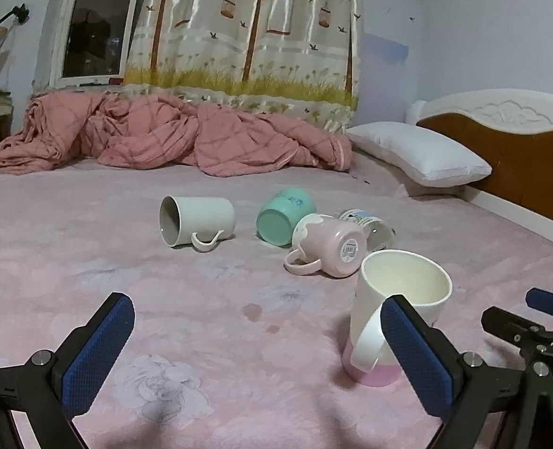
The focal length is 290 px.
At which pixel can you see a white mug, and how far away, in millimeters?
(195,222), 437 millimeters

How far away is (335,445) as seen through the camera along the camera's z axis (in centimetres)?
15.6

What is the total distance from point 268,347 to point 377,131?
116.2 centimetres

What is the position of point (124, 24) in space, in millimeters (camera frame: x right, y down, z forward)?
(-839, -1128, 1186)

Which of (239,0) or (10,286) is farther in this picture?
(239,0)

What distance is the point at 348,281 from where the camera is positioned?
407mm

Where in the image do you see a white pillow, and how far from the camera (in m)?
(418, 158), 0.933 m

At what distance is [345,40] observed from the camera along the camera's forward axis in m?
1.240

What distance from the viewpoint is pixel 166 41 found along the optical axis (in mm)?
1132

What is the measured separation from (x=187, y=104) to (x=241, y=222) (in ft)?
2.922

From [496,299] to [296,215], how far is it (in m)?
0.372

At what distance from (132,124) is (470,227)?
4.036 feet

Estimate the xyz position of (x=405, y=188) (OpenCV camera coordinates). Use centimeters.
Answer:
(49.7, -13.2, 103.2)

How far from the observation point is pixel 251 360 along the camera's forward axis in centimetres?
23.5

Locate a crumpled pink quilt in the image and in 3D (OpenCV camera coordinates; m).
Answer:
(171, 136), at (-0.389, -0.326, 1.003)

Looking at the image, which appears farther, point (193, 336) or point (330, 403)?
point (193, 336)

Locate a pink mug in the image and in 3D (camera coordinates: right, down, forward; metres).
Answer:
(330, 245), at (0.073, 0.029, 0.393)

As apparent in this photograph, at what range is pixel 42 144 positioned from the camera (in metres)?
0.754

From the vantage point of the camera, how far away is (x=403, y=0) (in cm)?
129.3

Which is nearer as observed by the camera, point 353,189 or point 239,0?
point 353,189

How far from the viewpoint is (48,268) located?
0.970 ft

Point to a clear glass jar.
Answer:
(371, 226)

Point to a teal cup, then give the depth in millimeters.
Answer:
[286,216], 486 millimeters
